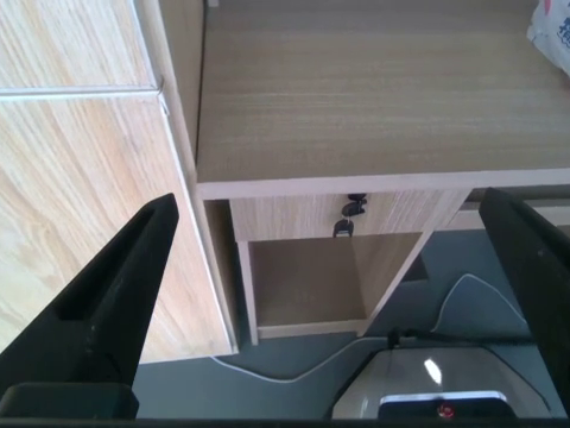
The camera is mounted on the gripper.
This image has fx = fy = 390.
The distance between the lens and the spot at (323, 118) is 46 cm.
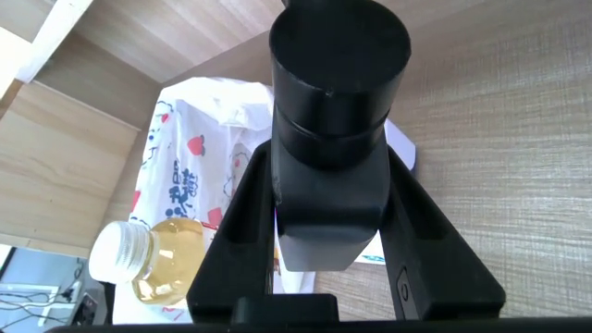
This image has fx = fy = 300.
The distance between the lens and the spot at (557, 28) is 24 cm.
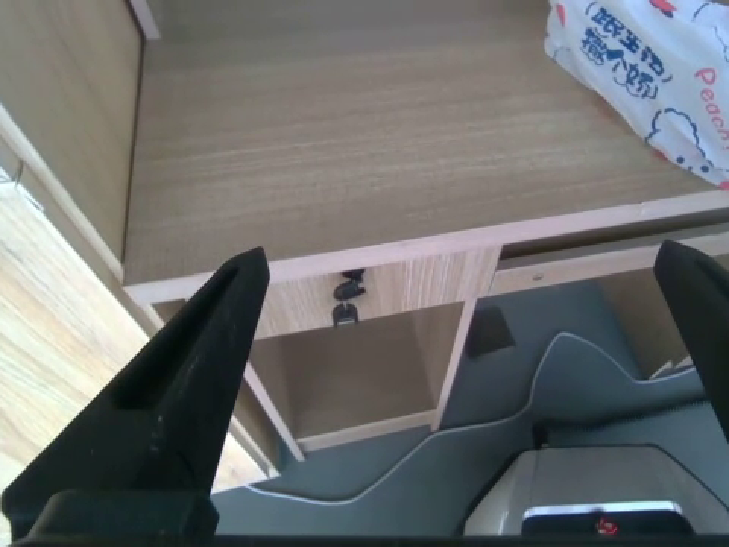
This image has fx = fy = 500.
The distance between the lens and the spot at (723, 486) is 96 cm.
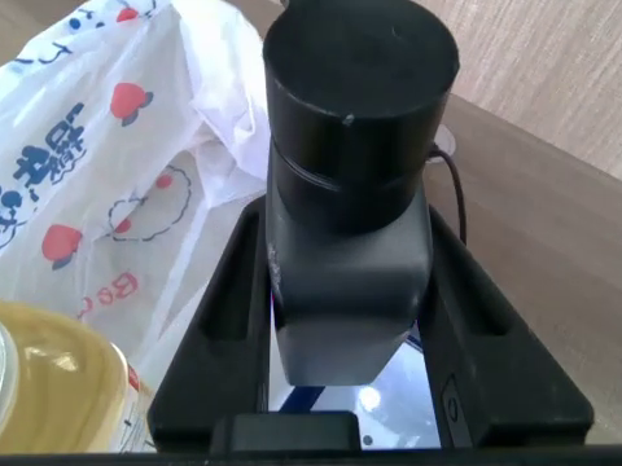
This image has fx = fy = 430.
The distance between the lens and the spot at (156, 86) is 30 cm.
